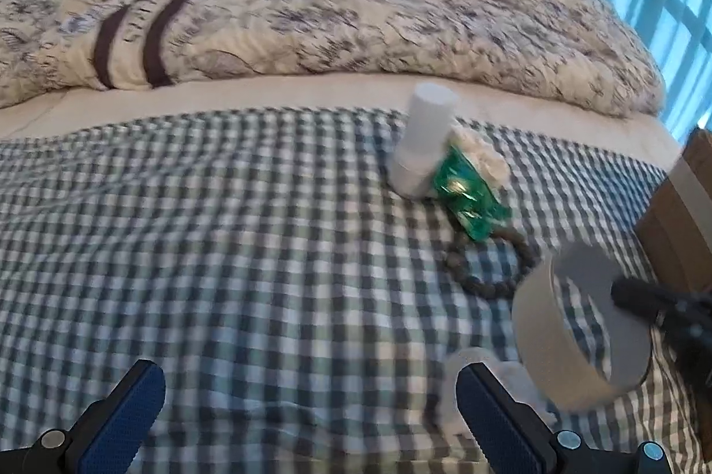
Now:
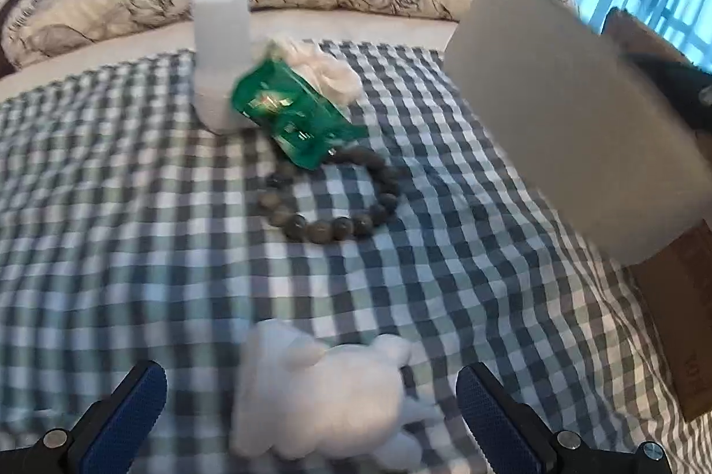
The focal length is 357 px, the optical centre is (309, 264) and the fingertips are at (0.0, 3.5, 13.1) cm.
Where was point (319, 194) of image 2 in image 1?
[483, 261]
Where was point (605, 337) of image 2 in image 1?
[654, 386]
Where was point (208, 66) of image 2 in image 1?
[413, 146]
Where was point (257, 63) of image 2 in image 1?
[444, 148]
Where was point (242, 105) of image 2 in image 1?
[439, 185]
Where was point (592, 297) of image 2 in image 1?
[649, 356]
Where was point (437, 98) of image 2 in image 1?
[558, 187]
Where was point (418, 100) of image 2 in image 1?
[545, 188]
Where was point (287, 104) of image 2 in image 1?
[468, 189]
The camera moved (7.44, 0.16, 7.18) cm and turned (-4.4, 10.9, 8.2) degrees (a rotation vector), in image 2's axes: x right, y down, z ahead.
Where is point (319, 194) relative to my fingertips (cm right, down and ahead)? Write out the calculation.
Same point in image 1: (483, 261)
Lens distortion: too large to triangulate
Depth by eye ≈ 19.5 cm
Right of the camera = (x − centre x) × depth ÷ focal length = (319 − 309) × 19.5 ÷ 357 = 0.5 cm
Down from the camera = (y − centre y) × depth ÷ focal length = (194 − 264) × 19.5 ÷ 357 = -3.8 cm
Offset = (right, down, depth) − fingertips = (0.5, -3.8, 19.5) − (0.0, 3.5, 13.1) = (0.5, -7.3, 6.4) cm
Between the fingers? no
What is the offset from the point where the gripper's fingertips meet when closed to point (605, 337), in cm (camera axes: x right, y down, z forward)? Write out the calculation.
Same point in image 1: (654, 386)
Lens distortion: too large to triangulate
Depth by eye ≈ 15.5 cm
Right of the camera ≈ 17.7 cm
Down from the camera ≈ 4.4 cm
Offset = (right, down, depth) − fingertips = (17.7, 4.4, 15.5) − (0.0, 3.5, 13.1) = (17.7, 0.9, 2.4) cm
Between the fingers? no
